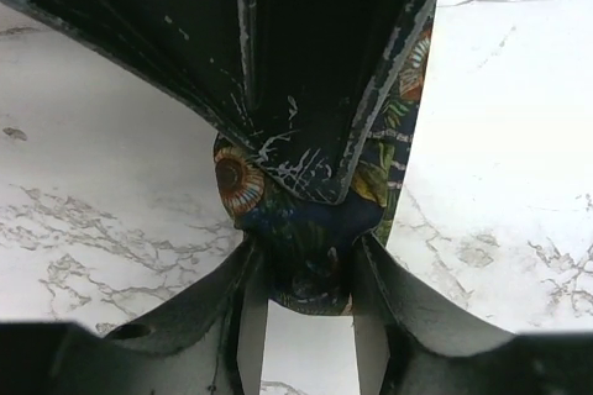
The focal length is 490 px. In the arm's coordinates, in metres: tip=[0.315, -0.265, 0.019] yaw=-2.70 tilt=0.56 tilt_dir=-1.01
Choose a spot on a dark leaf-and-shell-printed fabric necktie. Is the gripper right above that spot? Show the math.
Dark leaf-and-shell-printed fabric necktie: at (305, 236)
Spot straight below the gripper: (309, 236)
Error right in the image ~ 0.001 m
Error up in the image ~ 0.012 m
Image right, in the arm's axes = (cos(yaw), sin(yaw)) = (cos(-2.70), sin(-2.70)) = (-0.904, -0.427)
Image up, in the arm's axes = (-sin(yaw), cos(yaw)) = (0.427, -0.904)
Move = error right * image right + error up * image up = 0.001 * (-0.904, -0.427) + 0.012 * (0.427, -0.904) = (0.004, -0.011) m
New position = tip + move = (0.315, -0.265) + (0.004, -0.011) = (0.319, -0.276) m
Distance to move = sqrt(0.004**2 + (-0.011)**2) = 0.012 m
Lined up (within 0.02 m)? 0.012 < 0.02, so yes
